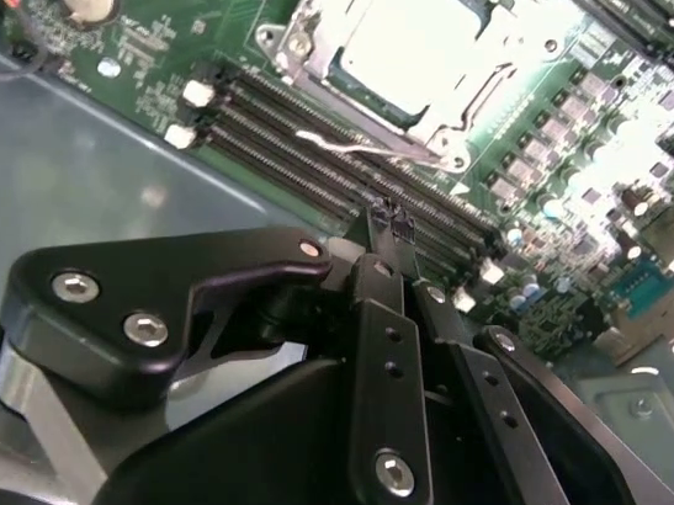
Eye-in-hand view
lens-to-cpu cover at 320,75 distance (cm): 19
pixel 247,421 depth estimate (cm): 7
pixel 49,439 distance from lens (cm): 7
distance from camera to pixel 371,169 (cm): 22
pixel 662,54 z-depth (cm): 17
